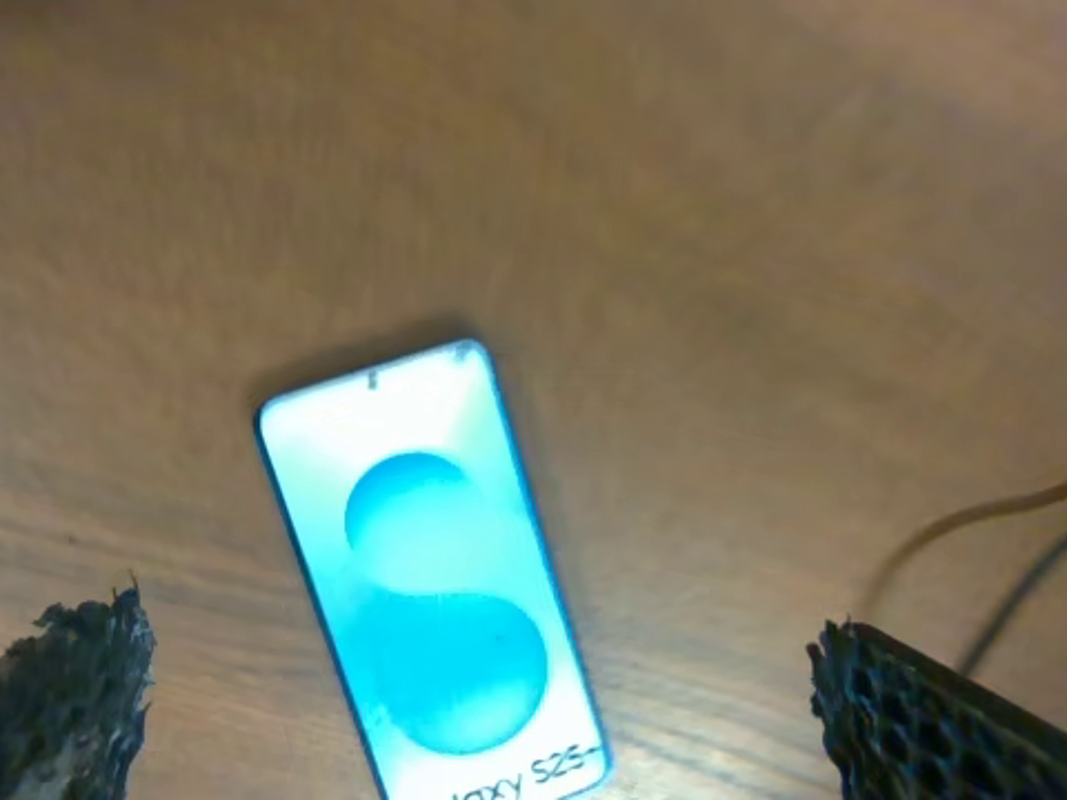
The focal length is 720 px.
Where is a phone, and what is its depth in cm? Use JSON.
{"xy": [385, 443], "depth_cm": 22.2}
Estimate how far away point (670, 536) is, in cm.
25.2
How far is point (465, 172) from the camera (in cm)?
23.0
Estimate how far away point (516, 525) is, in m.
0.232
